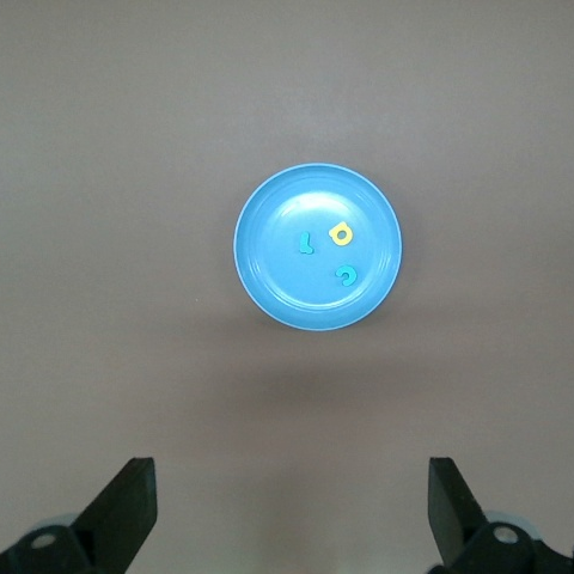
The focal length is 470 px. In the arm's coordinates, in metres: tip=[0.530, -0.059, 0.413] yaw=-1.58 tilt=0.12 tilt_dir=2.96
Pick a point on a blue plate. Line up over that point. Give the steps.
Blue plate: pixel (317, 238)
Where the gripper would land: (321, 273)
Offset right in the picture ≈ -0.004 m
Offset up in the picture ≈ 0.043 m
Picture right, in the arm's axes = (cos(yaw), sin(yaw)) = (cos(-1.58), sin(-1.58)) = (-0.009, -1.000)
Picture up, in the arm's axes = (-sin(yaw), cos(yaw)) = (1.000, -0.009)
Move = offset right * picture right + offset up * picture up = -0.004 * (-0.009, -1.000) + 0.043 * (1.000, -0.009) = (0.043, 0.004) m
New position = tip + move = (0.530, -0.059) + (0.043, 0.004) = (0.573, -0.055) m
Length of the move = sqrt(0.043^2 + 0.004^2) = 0.043 m
Lined up to begin with (within 0.02 m)? 0.043 >= 0.02, so no
